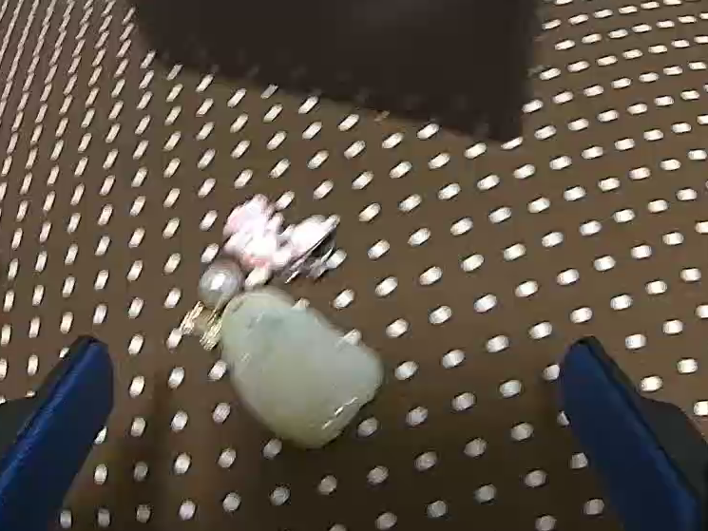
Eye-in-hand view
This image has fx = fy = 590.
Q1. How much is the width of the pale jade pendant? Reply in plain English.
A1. The true width of the pale jade pendant is 1.2 inches.

